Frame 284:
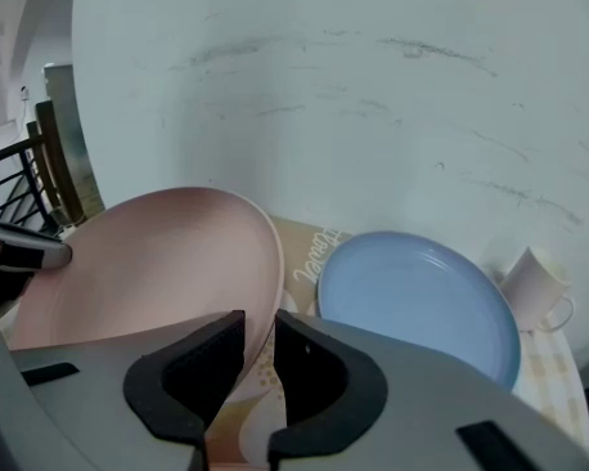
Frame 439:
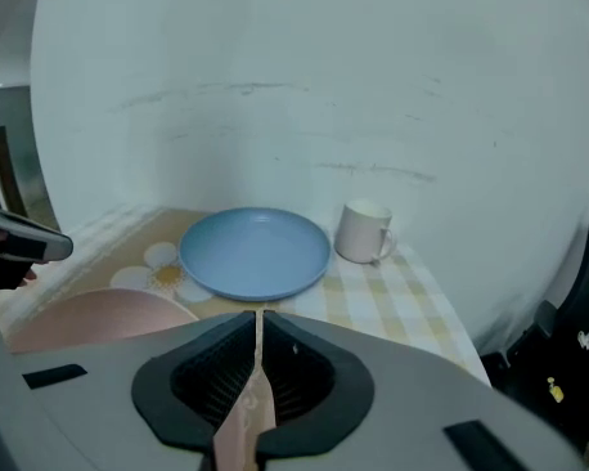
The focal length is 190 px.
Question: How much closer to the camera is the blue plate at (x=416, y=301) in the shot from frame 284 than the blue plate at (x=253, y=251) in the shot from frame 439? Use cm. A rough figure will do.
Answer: 11 cm

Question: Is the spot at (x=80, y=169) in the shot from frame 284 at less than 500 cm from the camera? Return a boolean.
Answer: True

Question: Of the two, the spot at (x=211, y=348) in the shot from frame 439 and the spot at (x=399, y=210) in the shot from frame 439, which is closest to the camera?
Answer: The spot at (x=211, y=348) in the shot from frame 439

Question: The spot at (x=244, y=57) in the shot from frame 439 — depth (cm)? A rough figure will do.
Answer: 28 cm

